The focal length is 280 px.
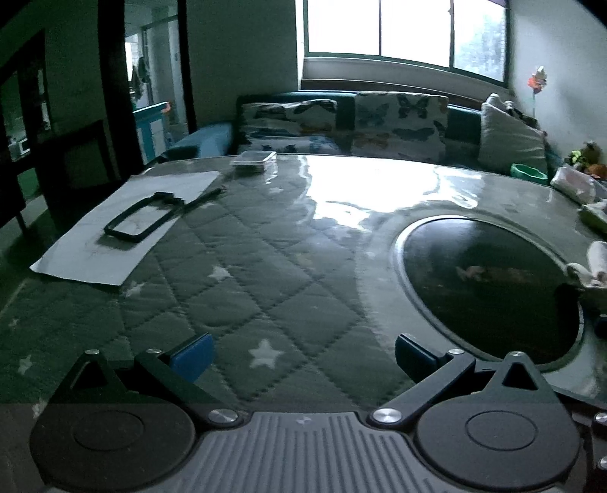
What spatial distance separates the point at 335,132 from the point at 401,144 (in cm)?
42.2

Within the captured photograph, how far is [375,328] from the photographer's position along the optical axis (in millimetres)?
205

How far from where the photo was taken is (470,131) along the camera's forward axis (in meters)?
1.572

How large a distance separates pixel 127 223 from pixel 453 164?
5.946 feet

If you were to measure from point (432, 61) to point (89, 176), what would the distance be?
11.376 feet

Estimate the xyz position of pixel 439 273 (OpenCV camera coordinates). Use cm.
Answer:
(13.1, 0.5, 25.8)

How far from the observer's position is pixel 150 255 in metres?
0.277

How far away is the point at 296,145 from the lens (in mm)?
1510

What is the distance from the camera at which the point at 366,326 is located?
0.676 feet

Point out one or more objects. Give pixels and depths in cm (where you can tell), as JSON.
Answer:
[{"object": "small clear box", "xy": [254, 159]}, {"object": "window", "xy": [406, 30]}, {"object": "pale garment", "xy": [596, 265]}, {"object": "dark round hotplate", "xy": [489, 292], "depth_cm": 23.5}, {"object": "worktop", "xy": [265, 265], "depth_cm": 26.2}]

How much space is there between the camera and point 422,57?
1958 mm

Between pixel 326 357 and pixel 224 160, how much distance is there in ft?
1.532

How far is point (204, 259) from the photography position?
271mm

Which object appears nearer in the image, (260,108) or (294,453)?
(294,453)

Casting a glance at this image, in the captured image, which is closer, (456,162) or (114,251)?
(114,251)

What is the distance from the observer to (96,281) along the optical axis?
242mm

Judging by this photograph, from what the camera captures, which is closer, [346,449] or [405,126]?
[346,449]

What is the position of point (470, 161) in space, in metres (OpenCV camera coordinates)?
(1.110, -0.717, 1.578)
